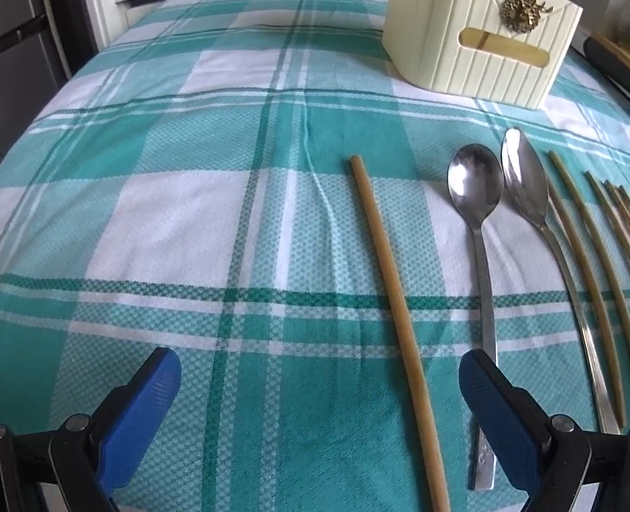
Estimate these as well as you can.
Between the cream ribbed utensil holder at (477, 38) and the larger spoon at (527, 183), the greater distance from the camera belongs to the cream ribbed utensil holder.
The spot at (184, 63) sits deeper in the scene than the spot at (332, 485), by 16.9 cm.
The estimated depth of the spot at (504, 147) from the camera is 18.1 cm.
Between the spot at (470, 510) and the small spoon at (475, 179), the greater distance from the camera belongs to the small spoon at (475, 179).
